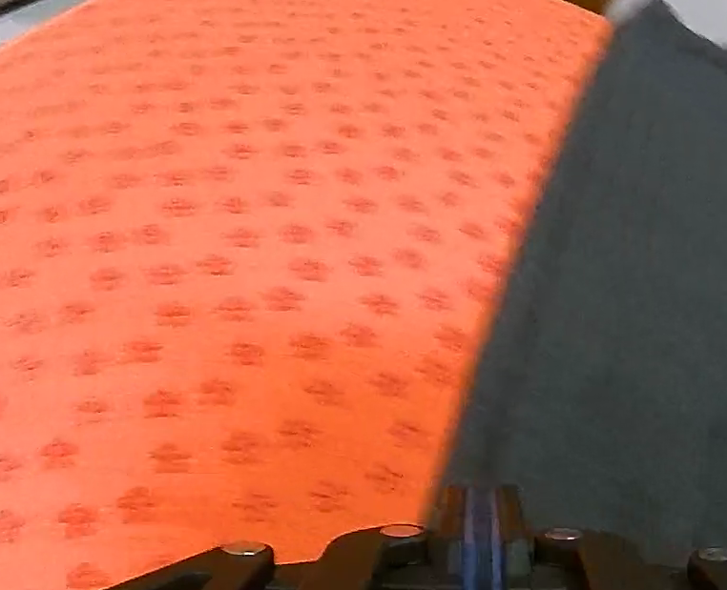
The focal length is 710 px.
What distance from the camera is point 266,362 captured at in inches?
8.81

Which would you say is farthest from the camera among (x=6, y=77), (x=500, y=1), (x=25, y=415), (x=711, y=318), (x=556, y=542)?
(x=500, y=1)

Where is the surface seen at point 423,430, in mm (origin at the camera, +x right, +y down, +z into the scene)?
(18, 41, 216)

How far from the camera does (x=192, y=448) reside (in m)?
0.20

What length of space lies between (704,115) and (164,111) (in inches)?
11.73

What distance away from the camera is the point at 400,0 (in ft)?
1.46

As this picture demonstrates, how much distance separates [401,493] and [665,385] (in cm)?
10.2

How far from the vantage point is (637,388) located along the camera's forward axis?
0.747 ft

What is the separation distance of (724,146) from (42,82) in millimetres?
359

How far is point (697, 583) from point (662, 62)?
0.41 meters

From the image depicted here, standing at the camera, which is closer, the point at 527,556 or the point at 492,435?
the point at 527,556

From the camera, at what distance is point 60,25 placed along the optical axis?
0.35 metres

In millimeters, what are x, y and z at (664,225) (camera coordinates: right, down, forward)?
(132, -32, 298)

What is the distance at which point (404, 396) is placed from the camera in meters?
0.22

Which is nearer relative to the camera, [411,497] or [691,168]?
[411,497]

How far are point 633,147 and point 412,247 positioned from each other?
14.6 cm

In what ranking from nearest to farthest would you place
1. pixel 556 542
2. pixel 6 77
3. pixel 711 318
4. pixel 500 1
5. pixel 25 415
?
pixel 556 542
pixel 25 415
pixel 711 318
pixel 6 77
pixel 500 1

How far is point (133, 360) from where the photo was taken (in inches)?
8.46

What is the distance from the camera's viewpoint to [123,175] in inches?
10.83

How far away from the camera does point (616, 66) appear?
15.73 inches

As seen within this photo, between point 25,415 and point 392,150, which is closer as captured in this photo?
point 25,415

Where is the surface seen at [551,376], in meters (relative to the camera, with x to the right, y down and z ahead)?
(0.061, 0.027, 0.228)

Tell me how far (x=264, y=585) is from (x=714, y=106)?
0.41 meters
